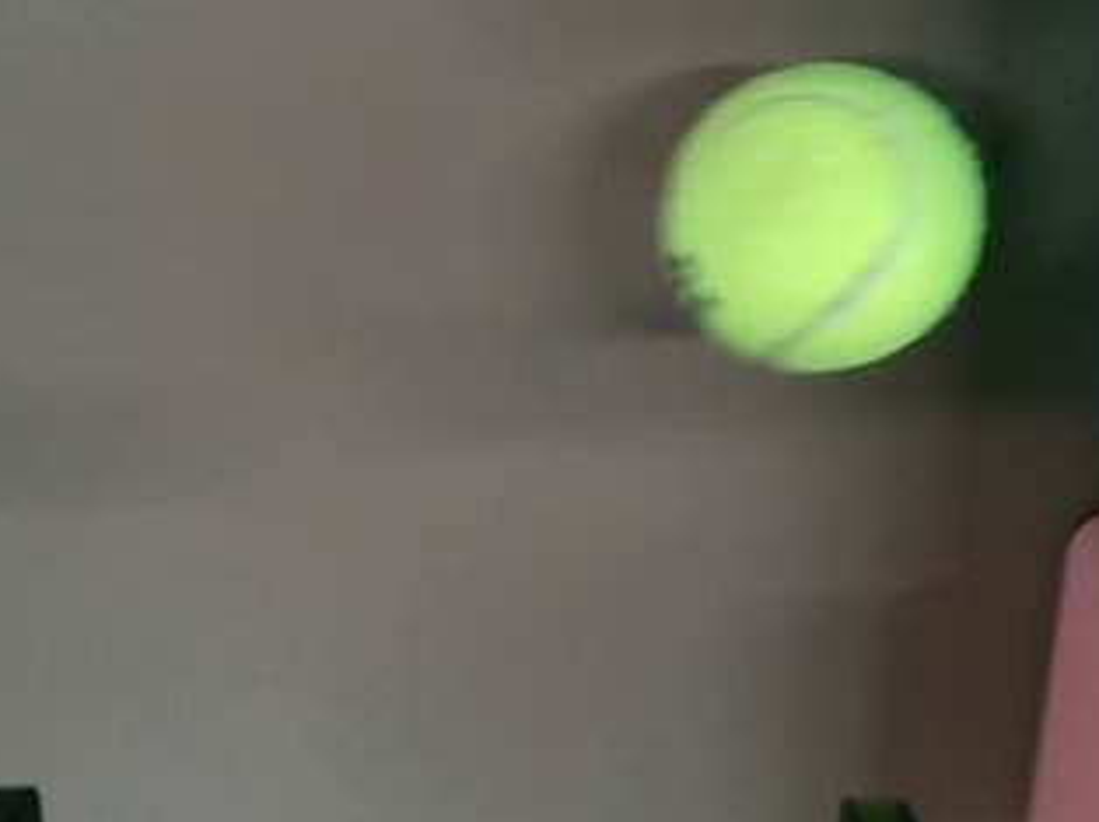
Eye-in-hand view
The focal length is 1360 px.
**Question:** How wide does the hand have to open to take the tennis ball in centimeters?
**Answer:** 7.1 cm wide.

